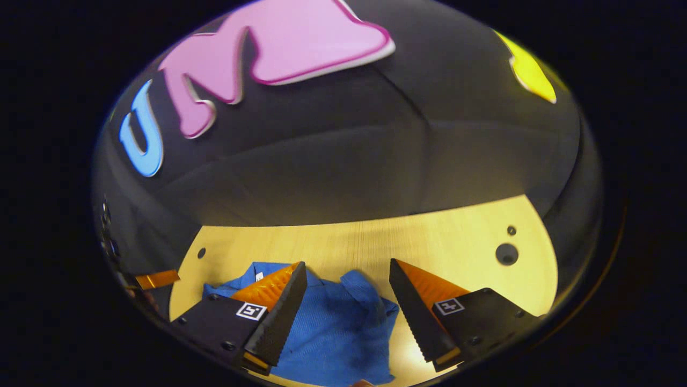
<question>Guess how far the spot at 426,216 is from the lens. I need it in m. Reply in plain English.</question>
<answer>Relative to the camera, the spot at 426,216 sits at a depth of 0.318 m.</answer>
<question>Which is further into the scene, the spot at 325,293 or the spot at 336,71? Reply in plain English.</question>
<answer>When the spot at 325,293 and the spot at 336,71 are compared by camera distance, the farther is the spot at 325,293.</answer>
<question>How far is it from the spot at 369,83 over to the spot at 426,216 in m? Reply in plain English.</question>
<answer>Between the spot at 369,83 and the spot at 426,216, the distance is 0.286 m.</answer>
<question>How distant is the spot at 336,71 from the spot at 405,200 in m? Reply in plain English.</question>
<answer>The straight-line distance between the spot at 405,200 and the spot at 336,71 is 0.256 m.</answer>
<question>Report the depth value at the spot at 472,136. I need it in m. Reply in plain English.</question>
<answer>From the lens, the spot at 472,136 is about 0.173 m away.</answer>
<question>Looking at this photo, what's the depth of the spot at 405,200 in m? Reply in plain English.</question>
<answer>Along the camera's viewing axis, the spot at 405,200 is 0.298 m out.</answer>
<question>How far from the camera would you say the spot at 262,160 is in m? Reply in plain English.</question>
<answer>Looking through the camera, the spot at 262,160 is about 0.254 m away.</answer>
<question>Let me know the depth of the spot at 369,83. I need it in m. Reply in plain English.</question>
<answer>In camera coordinates, the spot at 369,83 has a depth of 0.146 m.</answer>
